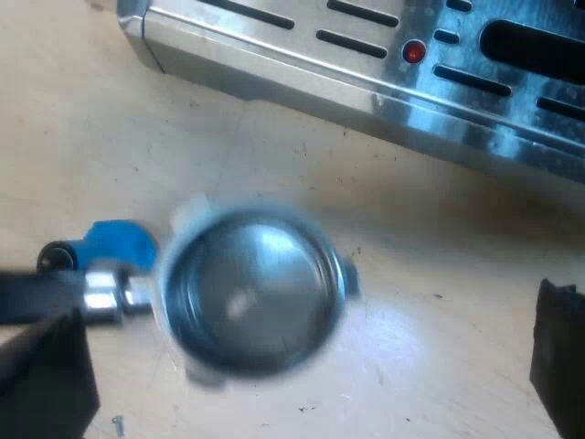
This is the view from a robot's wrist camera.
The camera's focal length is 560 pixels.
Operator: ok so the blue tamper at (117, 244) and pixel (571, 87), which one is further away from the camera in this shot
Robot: The blue tamper at (117, 244)
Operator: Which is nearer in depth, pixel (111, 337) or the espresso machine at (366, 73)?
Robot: The espresso machine at (366, 73)
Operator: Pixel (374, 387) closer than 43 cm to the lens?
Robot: Yep
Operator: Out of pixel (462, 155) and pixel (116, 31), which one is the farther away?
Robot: Pixel (116, 31)
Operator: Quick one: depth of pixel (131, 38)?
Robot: 30.6 cm
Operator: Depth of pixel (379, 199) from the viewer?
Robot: 32.7 cm
